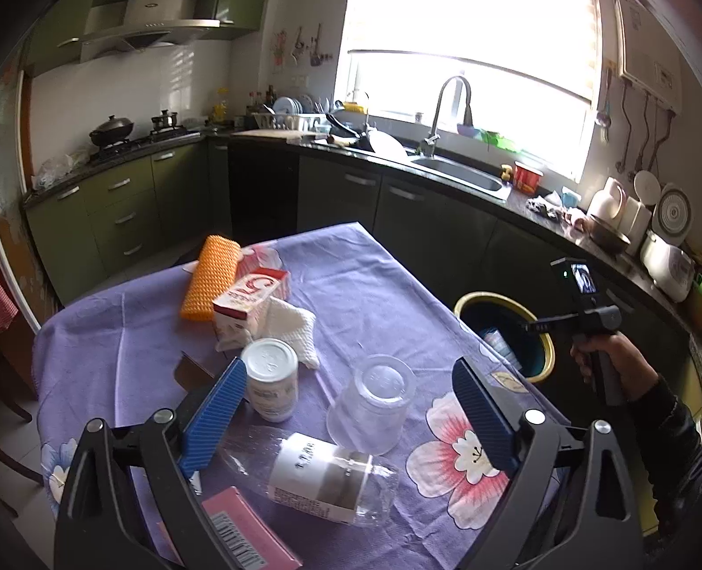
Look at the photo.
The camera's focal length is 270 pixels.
Please compare point 402,284 and point 204,486 and say which is nearer to the camera. -> Point 204,486.
At what distance from the camera does point 191,308 appear, in millimeters? A rough figure will do. Say it as you would aloud. -> Three hundred eleven millimetres.
What distance is point 535,189 from the camera at, in millimeters? A rough figure will do. Say it as you would aloud. -> Nine hundred forty-six millimetres.
Tell me the distance from the viewpoint to point 334,252. Report lengths in millimeters. A rough figure will do. Say it as you would aloud. -> Four hundred eighty-one millimetres.
Can you tell how far point 424,152 is from the camera, in millimeters? A rough figure will do. Say it as you would aloud. -> One thousand one hundred ten millimetres.
